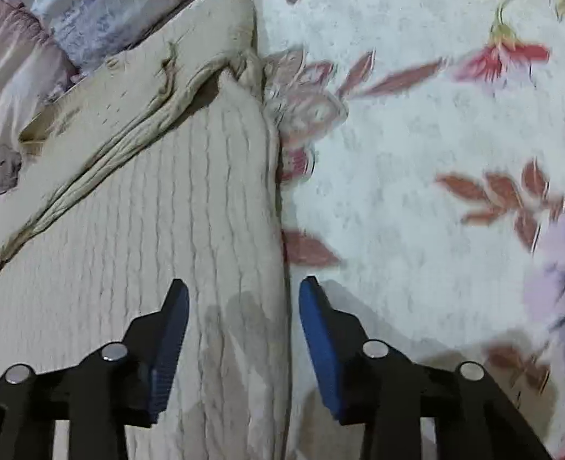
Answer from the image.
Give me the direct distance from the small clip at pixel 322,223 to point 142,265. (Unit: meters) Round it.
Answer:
This photo doesn't show any small clip.
Point to a floral bedspread, then give the depth in meters.
Answer:
462,150, 0.12 m
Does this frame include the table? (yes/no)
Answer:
No
